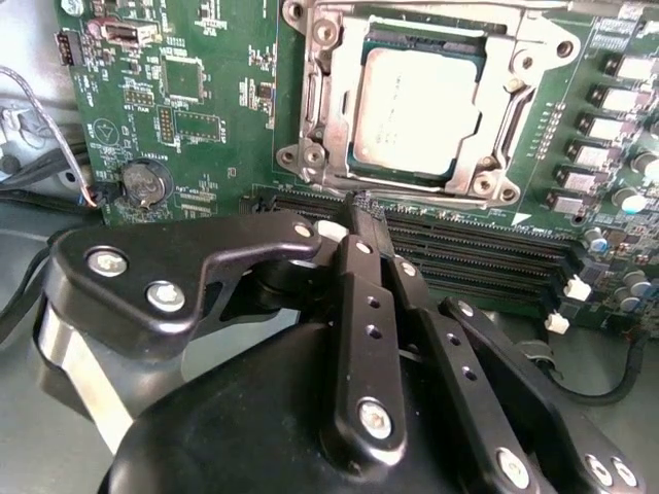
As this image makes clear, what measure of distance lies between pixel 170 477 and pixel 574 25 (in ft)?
0.545

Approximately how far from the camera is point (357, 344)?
3.03 inches

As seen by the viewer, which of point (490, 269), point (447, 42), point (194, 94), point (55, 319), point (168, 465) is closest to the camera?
point (168, 465)

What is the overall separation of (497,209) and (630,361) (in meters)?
0.087

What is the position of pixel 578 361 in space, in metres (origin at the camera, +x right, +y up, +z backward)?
(0.115, -0.054, -0.185)

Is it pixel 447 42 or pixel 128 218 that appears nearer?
pixel 447 42

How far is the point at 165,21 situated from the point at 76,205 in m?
0.124

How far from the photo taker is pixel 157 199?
192 mm

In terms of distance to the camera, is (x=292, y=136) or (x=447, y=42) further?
(x=292, y=136)

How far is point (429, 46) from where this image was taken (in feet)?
0.464

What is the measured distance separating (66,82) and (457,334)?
203 millimetres

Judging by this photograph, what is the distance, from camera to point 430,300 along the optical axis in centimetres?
11.7

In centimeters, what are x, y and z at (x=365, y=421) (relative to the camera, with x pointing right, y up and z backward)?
(0.6, -2.7, -6.2)

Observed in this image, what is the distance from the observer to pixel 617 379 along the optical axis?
177 millimetres

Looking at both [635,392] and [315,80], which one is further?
[635,392]

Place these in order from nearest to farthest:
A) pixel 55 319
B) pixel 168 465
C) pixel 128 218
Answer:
1. pixel 168 465
2. pixel 55 319
3. pixel 128 218

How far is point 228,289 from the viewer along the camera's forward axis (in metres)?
0.097

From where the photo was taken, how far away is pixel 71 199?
22.8 centimetres

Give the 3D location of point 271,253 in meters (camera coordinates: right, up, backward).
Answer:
(-0.014, -0.002, -0.102)

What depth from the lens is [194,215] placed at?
0.201m

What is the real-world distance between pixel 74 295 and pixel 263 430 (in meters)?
0.038

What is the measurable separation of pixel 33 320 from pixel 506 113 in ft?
0.672

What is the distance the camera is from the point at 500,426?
7.3 centimetres
